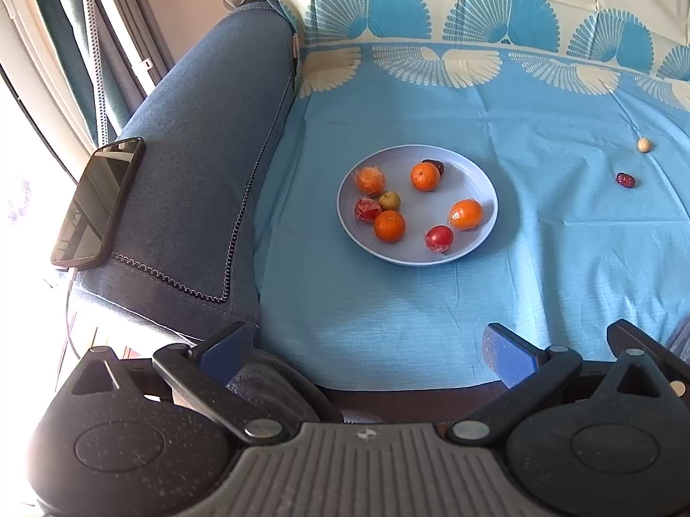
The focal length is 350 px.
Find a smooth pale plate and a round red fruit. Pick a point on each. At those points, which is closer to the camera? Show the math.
Smooth pale plate: pixel (463, 181), depth ~ 45.9 cm
Round red fruit: pixel (439, 239), depth ~ 38.7 cm
Comparison: 38.7 < 45.9
Answer: round red fruit
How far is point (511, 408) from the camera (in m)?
0.066
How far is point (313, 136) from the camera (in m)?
0.545
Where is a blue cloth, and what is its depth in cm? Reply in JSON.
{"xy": [581, 251], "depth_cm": 38.5}
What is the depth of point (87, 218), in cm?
26.0
